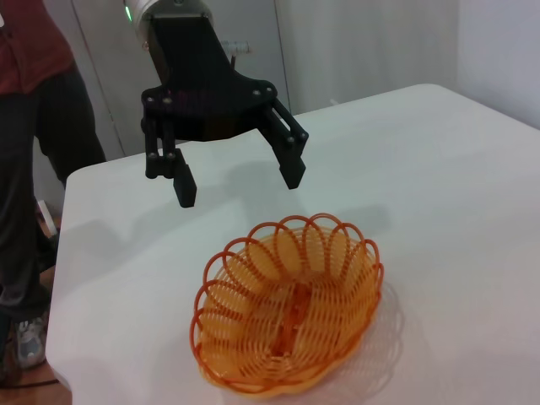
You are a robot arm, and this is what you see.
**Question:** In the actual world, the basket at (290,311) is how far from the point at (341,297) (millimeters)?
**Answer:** 44

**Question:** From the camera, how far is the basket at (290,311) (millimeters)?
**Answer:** 423

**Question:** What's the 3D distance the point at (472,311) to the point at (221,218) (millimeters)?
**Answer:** 287

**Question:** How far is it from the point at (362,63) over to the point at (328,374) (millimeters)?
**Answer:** 1037

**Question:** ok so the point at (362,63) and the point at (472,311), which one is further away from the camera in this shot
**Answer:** point at (362,63)

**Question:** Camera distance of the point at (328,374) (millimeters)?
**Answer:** 383

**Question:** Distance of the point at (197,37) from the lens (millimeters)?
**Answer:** 366

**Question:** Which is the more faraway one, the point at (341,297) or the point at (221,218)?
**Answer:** point at (221,218)

